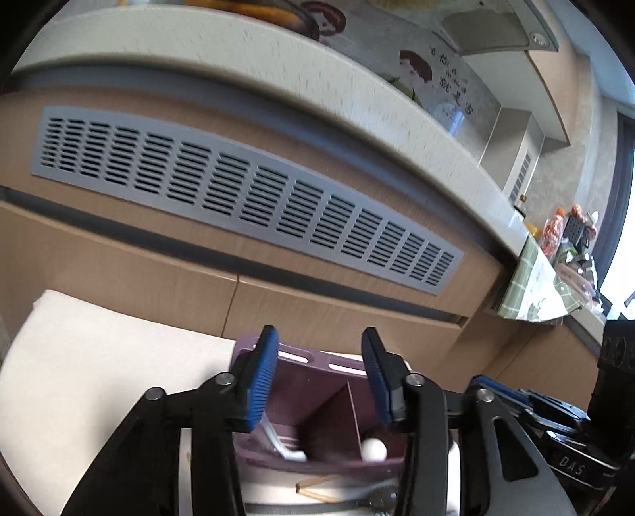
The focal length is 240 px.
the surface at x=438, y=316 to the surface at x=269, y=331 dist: 0.381 meters
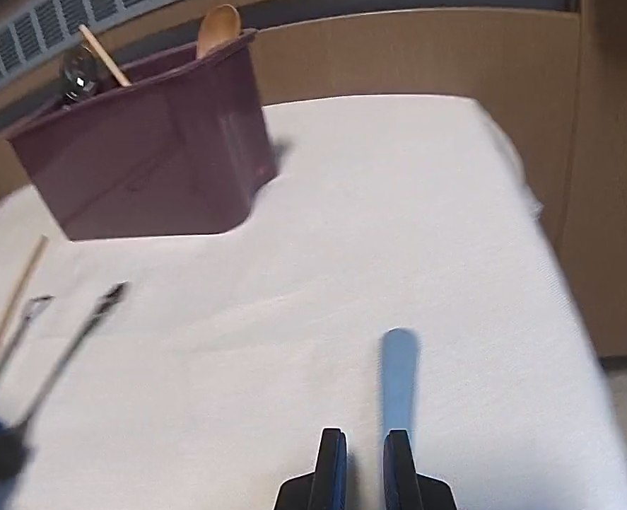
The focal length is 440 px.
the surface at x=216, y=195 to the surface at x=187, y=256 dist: 0.040 meters
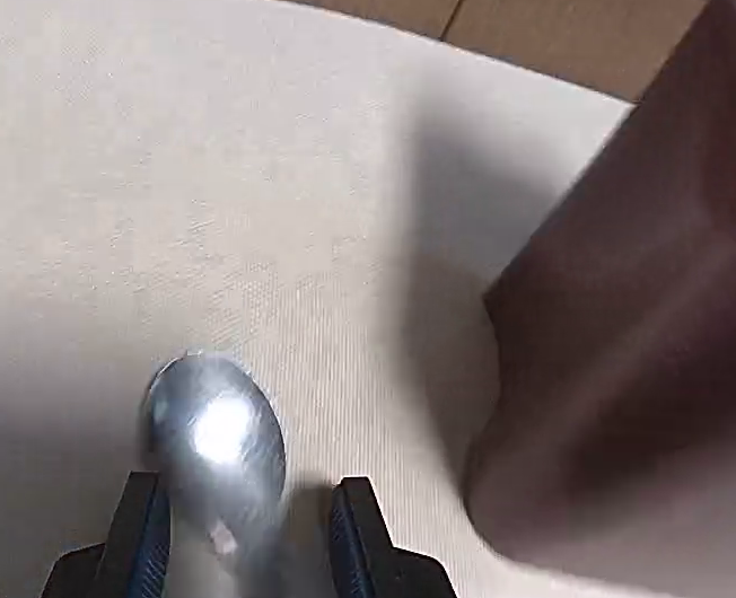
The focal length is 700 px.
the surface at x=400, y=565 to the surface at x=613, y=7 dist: 0.209 meters
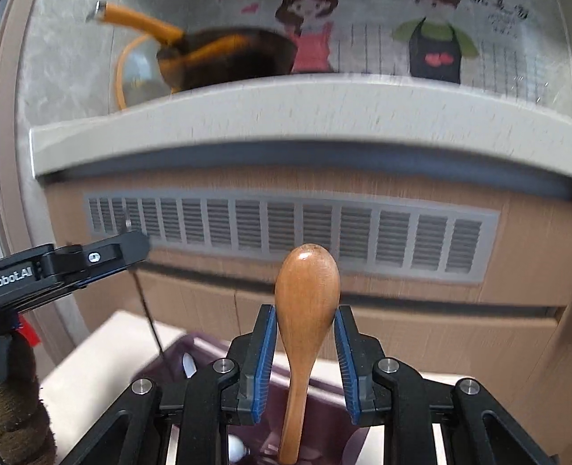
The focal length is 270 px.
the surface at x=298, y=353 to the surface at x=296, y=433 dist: 0.040 meters
